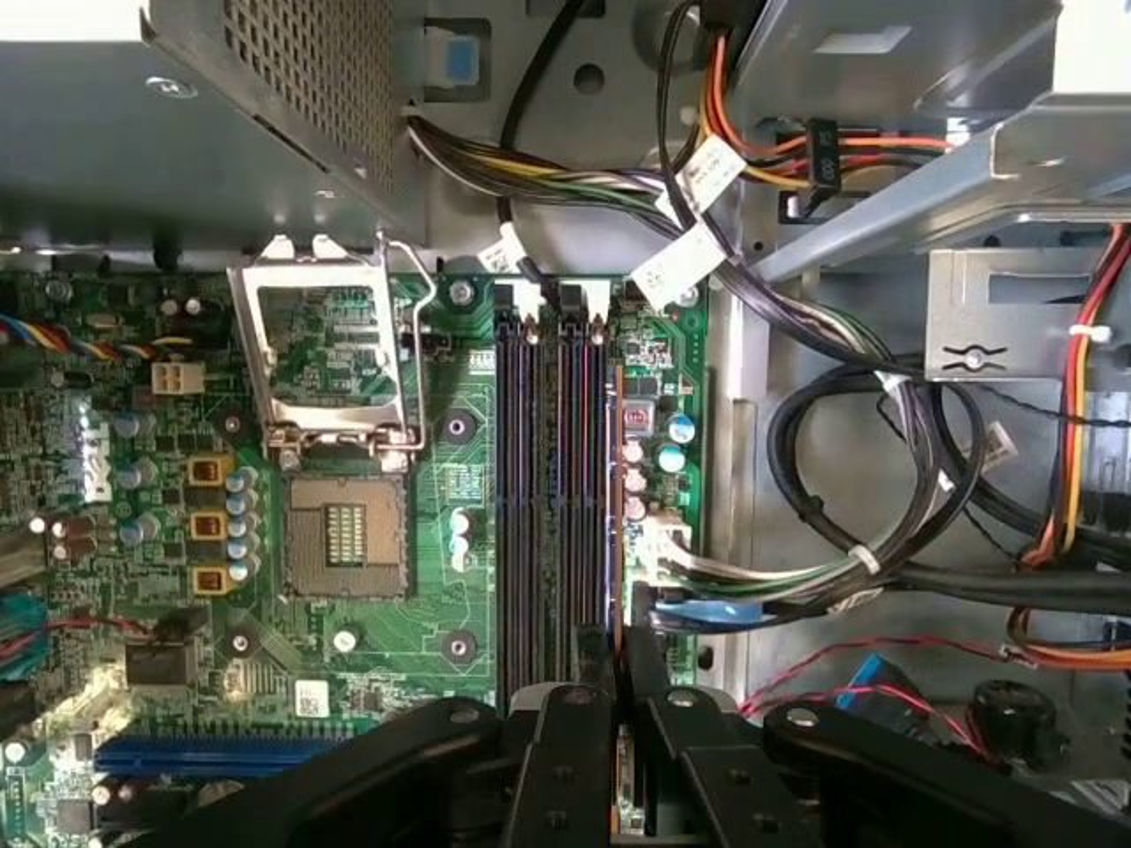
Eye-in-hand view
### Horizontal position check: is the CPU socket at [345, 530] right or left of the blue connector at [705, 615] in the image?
left

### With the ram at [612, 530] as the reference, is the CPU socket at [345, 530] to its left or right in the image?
left

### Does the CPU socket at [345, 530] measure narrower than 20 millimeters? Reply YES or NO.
NO

